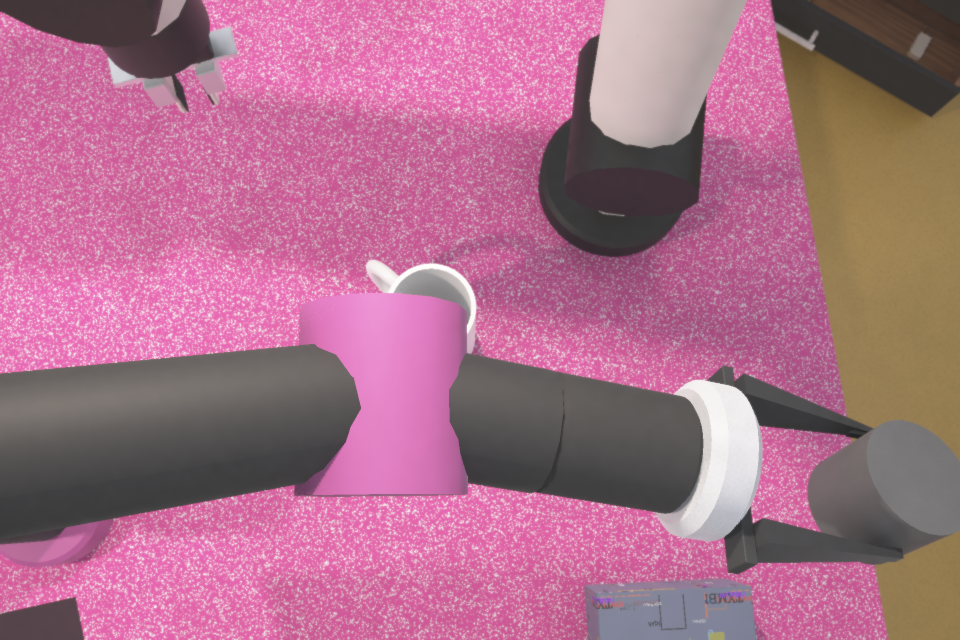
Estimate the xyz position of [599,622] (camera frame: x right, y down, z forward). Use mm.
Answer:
(86, 218, 643)

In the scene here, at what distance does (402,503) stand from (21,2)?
0.444 metres

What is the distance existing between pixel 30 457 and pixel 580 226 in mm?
531

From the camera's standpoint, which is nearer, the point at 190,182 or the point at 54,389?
the point at 54,389

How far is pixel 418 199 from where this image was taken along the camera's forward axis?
78.2 cm

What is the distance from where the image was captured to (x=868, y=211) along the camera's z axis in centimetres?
156.1

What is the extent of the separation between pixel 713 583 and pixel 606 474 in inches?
14.23

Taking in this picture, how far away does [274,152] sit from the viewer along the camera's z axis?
31.09 inches

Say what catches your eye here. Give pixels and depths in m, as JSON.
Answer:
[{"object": "cylinder", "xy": [888, 489], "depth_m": 0.399}]

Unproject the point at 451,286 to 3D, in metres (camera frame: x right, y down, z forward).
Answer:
(-0.022, -0.026, 0.690)

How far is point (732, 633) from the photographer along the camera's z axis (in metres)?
0.642

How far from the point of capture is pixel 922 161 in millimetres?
1582

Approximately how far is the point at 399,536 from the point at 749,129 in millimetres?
468

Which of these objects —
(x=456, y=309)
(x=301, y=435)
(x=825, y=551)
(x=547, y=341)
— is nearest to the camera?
(x=301, y=435)

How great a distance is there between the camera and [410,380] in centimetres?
34.1

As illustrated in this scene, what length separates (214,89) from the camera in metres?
0.669

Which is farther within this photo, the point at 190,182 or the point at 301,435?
the point at 190,182

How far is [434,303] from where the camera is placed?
1.157ft
